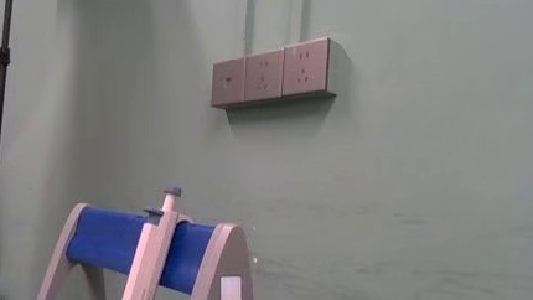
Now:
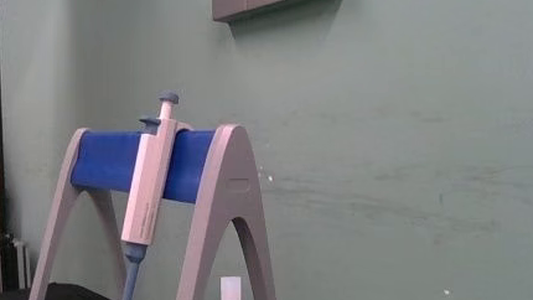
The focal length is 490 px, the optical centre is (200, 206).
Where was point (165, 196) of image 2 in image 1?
[161, 283]
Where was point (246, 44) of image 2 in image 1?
[241, 131]
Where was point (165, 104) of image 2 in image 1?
[168, 197]
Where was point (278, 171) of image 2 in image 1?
[263, 254]
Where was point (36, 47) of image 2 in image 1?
[36, 107]
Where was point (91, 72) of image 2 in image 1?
[87, 137]
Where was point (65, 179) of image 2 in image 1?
[60, 251]
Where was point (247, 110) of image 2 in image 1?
[239, 193]
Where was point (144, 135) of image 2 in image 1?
[146, 225]
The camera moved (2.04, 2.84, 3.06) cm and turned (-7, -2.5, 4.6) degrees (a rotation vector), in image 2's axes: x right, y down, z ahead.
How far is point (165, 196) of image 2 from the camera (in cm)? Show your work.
In image 1: (161, 283)
Lens distortion: small
Corrected for the turn = (161, 283) rotated by (7, 2.5, -4.6) degrees = (187, 224)
Parallax in y = 224 - 196 = 28 px
Pixels from centre = 224 - 206 = 18 px
Depth = (focal length × move down - pixels from centre × move ahead) / parallax = (490 × 2.84 - 18 × 3.06) / 28 = (1391.6 - 55.08) / 28 = 1336.52 / 28 = 47.7 cm
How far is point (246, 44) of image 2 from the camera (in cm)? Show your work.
In image 1: (241, 131)
Lens distortion: small
Corrected for the turn = (241, 131) rotated by (7, 2.5, -4.6) degrees = (255, 64)
Parallax in y = 64 - 44 = 20 px
Pixels from centre = 64 - 206 = -142 px
Depth = (focal length × move down - pixels from centre × move ahead) / parallax = (490 × 2.84 - (-142) × 3.06) / 20 = (1391.6 - (-434.52)) / 20 = 1826.12 / 20 = 91.3 cm
